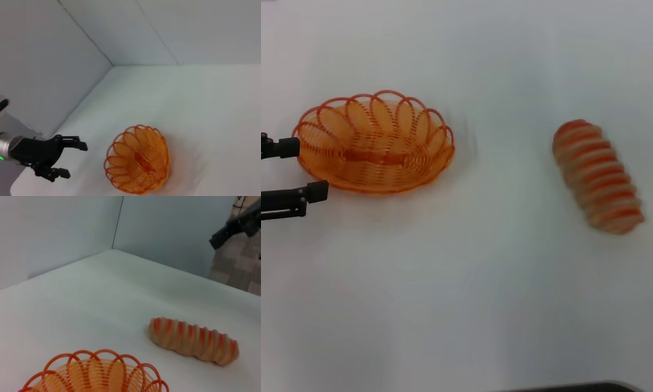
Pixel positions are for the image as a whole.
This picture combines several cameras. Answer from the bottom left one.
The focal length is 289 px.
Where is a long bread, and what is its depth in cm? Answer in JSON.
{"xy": [193, 340], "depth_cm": 43.1}
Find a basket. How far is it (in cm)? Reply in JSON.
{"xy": [94, 375], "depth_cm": 32.6}
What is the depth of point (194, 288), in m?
0.724
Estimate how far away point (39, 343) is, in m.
0.406
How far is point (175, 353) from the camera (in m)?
0.444
